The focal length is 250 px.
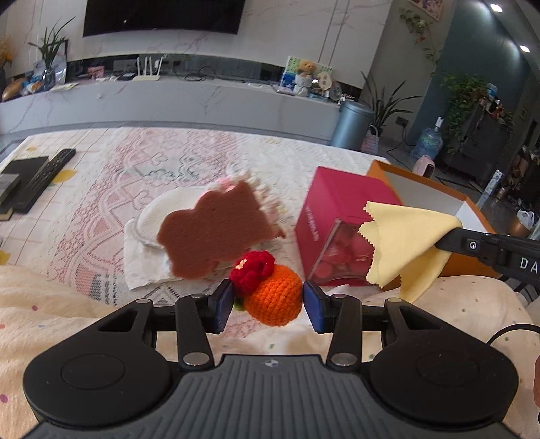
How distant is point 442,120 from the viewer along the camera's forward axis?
2.076 meters

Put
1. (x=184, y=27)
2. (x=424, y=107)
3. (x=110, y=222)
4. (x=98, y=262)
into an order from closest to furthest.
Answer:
(x=98, y=262), (x=110, y=222), (x=184, y=27), (x=424, y=107)

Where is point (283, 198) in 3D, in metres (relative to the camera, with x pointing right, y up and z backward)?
(0.022, 0.052, -0.471)

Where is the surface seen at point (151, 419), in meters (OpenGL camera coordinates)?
(-0.027, -0.042, -0.038)

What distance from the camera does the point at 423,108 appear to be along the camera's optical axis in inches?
83.09

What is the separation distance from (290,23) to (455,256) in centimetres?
196.1

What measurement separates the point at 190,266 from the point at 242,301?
0.433 feet

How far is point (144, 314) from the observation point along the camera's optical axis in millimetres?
82

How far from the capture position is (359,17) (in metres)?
1.445

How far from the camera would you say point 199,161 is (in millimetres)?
500

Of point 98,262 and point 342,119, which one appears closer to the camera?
point 98,262

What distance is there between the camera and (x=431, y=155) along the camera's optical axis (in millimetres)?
2236

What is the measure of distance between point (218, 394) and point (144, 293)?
260 mm

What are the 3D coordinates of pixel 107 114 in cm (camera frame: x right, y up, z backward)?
(-119.6, 81.1, -141.3)

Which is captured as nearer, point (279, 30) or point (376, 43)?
point (279, 30)

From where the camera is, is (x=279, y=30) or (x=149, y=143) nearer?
(x=149, y=143)

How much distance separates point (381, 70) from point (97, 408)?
252.2cm

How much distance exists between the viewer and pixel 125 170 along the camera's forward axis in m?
0.428

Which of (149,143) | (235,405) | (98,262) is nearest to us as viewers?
(235,405)

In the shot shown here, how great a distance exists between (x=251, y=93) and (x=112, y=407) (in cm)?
184.7

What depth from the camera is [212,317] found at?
0.099m

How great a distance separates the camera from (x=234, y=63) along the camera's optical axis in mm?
1643

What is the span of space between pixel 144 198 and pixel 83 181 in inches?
6.01
